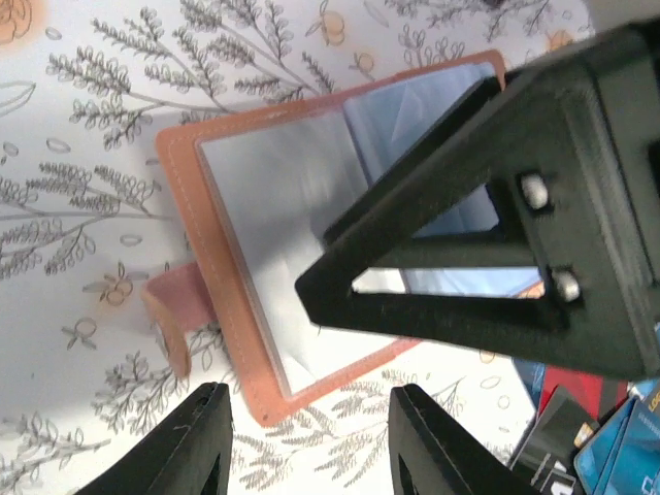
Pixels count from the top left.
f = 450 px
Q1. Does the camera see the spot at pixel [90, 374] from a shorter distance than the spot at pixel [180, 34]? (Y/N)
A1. Y

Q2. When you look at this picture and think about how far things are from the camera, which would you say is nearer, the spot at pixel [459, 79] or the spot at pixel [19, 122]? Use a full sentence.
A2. The nearer to the camera, of the spot at pixel [459, 79] and the spot at pixel [19, 122], is the spot at pixel [19, 122].

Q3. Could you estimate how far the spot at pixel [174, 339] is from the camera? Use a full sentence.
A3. The spot at pixel [174, 339] sits 0.144m from the camera.

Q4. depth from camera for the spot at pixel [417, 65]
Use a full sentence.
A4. Seen from the camera, the spot at pixel [417, 65] lies at a depth of 0.195m.

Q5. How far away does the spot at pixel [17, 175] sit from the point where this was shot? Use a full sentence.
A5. Measured from the camera, the spot at pixel [17, 175] is 0.131m away.

